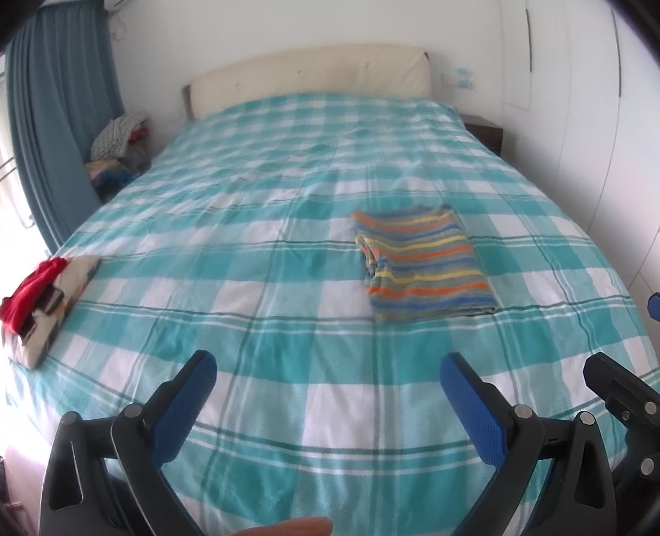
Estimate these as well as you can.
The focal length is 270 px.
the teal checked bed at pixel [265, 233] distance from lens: 52.7 cm
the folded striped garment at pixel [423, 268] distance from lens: 38.2 cm
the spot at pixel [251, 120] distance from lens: 136.2 cm
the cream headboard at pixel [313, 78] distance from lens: 135.9 cm
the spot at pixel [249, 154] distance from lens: 104.8 cm
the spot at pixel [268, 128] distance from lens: 129.6 cm
